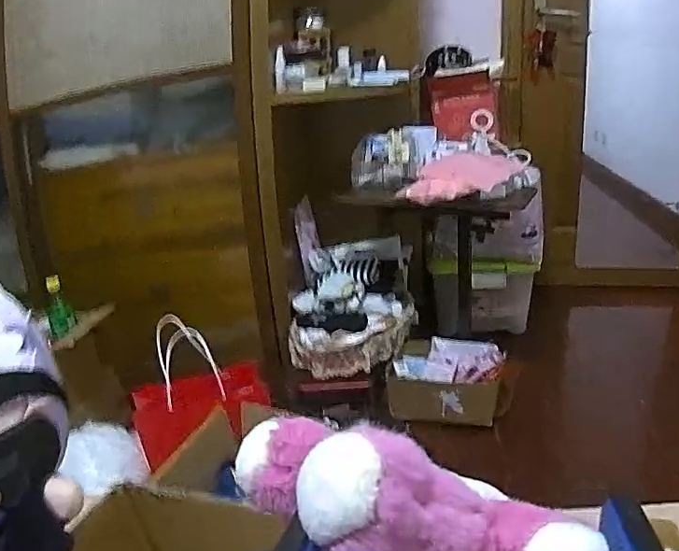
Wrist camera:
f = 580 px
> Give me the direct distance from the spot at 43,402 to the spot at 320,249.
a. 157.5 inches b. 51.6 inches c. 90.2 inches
b.
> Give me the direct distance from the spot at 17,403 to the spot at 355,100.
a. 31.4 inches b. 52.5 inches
b.
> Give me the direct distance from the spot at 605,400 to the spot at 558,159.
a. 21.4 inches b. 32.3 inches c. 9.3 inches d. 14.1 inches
b.
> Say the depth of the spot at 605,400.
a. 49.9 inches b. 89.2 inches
a.
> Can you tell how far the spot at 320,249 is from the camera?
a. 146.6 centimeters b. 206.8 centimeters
a.
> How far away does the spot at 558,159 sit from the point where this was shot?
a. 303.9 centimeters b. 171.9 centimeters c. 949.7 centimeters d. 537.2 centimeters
b.
